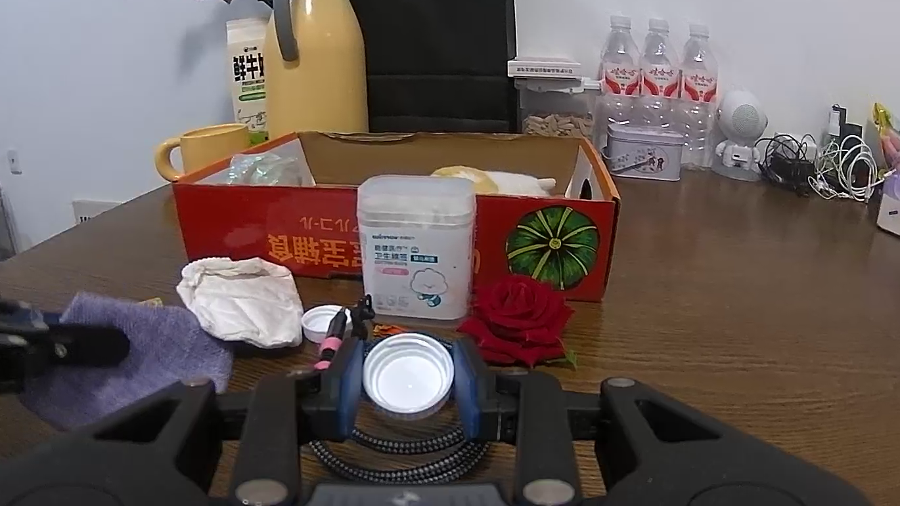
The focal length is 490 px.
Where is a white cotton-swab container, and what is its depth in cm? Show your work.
Position in the image: (417, 246)
Endpoints: (414, 319), (417, 176)
Span in the image = sqrt((417 - 414)^2 + (319 - 176)^2) = 143 px
Physical span: about 8.3 cm
Depth = focal length * physical span / span in the image = 490 * 8.3 / 143 = 28.4 cm
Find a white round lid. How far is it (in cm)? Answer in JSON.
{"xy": [406, 378], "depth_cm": 12.3}
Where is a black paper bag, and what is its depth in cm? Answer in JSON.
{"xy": [433, 29], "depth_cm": 65.1}
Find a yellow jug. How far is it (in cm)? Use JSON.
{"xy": [314, 56], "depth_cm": 56.9}
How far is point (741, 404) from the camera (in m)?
0.194
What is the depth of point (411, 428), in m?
0.205
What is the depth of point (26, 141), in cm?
121.2
